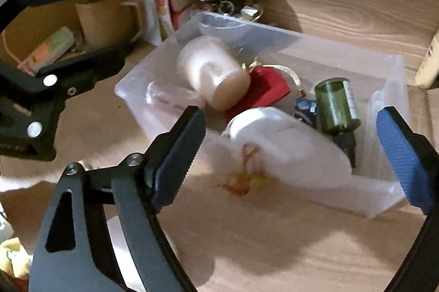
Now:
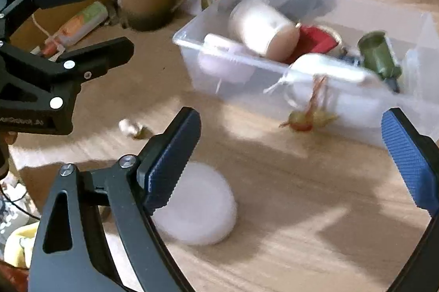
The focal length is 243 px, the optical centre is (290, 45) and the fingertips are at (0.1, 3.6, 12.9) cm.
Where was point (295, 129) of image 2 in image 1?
[231, 192]
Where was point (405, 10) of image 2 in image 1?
[372, 52]
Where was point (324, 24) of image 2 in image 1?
[281, 63]
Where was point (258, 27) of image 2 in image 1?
[205, 72]
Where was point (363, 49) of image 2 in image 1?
[320, 96]
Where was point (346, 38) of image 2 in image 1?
[308, 77]
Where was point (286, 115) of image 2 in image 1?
[225, 175]
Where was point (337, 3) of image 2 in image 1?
[296, 40]
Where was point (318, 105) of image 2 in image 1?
[257, 167]
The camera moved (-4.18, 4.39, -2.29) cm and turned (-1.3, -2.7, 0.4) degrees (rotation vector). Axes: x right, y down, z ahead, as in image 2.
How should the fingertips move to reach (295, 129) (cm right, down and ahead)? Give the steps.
Match in image 1: (231, 192)
Lens distortion: too large to triangulate
Depth ≈ 19.4 cm
Right of the camera ≈ 0.4 cm
Down from the camera ≈ 7.0 cm
Offset = (right, down, depth) − fingertips = (0.4, 7.0, 19.4) − (0.1, 3.6, 12.9) = (0.3, 3.4, 6.5) cm
Between the fingers? no
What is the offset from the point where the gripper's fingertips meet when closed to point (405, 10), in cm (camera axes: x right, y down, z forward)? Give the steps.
Match in image 1: (372, 52)
Lens distortion: too large to triangulate
Depth ≈ 28.2 cm
Right of the camera ≈ 14.7 cm
Down from the camera ≈ -4.5 cm
Offset = (right, down, depth) − fingertips = (14.7, -4.5, 28.2) − (0.1, 3.6, 12.9) = (14.6, -8.1, 15.3) cm
Between the fingers? no
